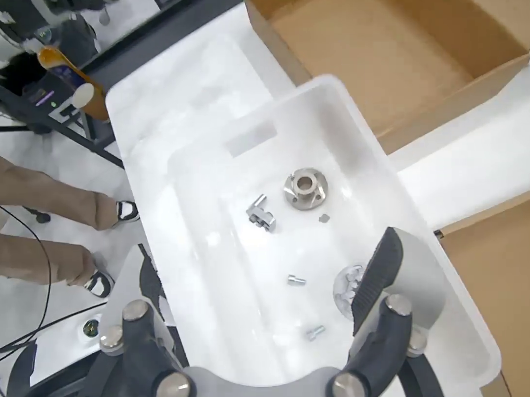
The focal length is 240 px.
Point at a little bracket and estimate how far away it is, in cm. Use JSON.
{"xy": [262, 214], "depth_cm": 31.1}
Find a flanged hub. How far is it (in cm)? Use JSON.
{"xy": [302, 190], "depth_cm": 30.1}
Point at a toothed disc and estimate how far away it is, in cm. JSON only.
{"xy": [343, 289], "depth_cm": 28.4}
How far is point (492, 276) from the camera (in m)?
0.25
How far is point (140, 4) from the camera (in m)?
1.38
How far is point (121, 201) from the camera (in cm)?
102.9
